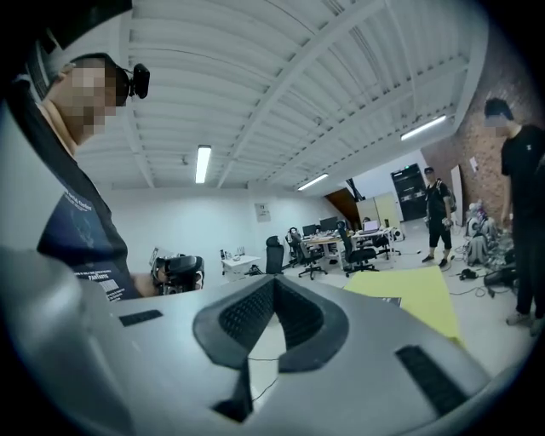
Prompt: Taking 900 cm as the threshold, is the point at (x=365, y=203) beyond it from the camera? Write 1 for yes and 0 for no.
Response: 0

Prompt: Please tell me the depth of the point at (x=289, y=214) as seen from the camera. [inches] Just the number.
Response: 178.4

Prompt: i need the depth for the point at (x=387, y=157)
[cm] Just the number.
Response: 285.2

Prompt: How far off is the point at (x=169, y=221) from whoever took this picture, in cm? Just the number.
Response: 260.7

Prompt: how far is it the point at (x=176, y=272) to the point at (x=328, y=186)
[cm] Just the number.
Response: 523.4

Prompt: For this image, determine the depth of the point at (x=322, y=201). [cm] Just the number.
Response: 579.9

